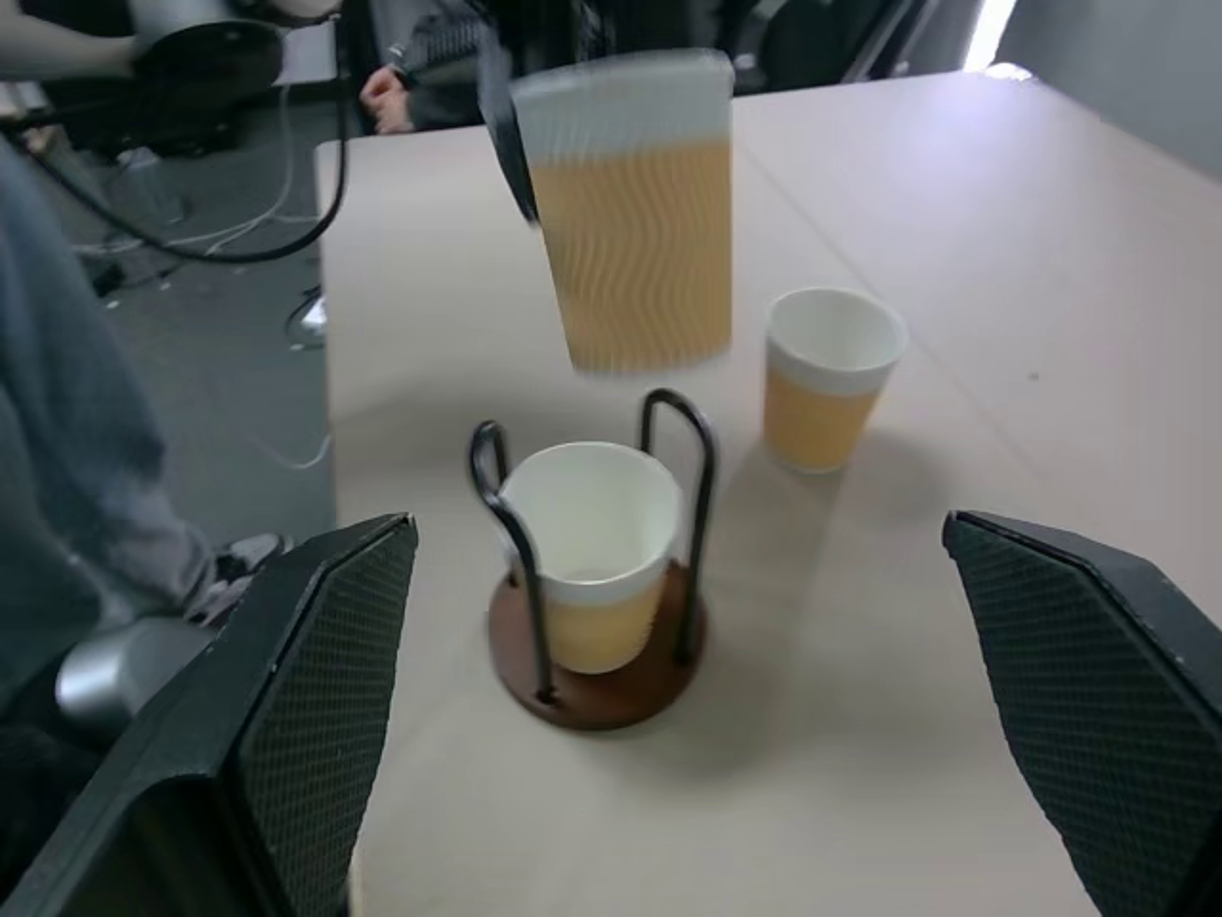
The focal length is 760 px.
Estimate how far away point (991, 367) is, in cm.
49.9
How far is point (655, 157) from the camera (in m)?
0.204
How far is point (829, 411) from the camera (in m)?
0.396
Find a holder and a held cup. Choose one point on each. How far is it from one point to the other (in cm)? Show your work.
Holder: at (596, 702), depth ~ 33.2 cm
Held cup: at (632, 213), depth ~ 21.2 cm
Gap in the image plane ~ 17.5 cm
Depth gap = 33.2 - 21.2 = 12.0 cm
Straight-line distance = sqrt(gap in the image plane**2 + depth gap**2) = sqrt(17.5**2 + 12.0**2) = 21.2 cm
